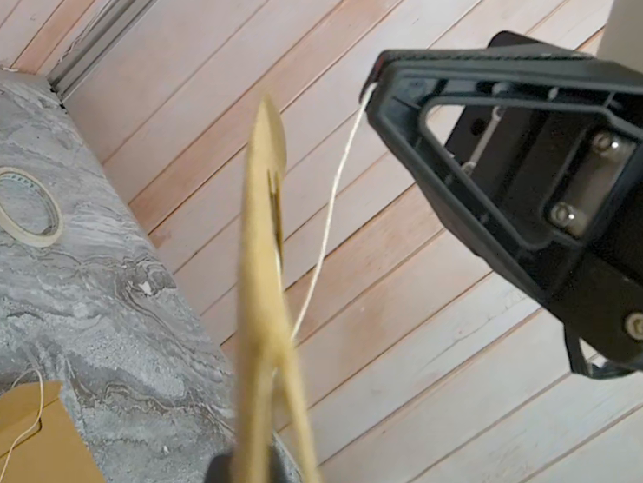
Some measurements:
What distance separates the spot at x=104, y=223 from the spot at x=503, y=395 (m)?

Somewhere around 0.538 metres.

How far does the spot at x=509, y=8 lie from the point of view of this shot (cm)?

Estimated at 72.8 centimetres.

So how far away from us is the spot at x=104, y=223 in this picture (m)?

0.693 metres from the camera.

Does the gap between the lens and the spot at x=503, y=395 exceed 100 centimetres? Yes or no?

No.

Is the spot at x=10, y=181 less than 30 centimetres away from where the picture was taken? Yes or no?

No.

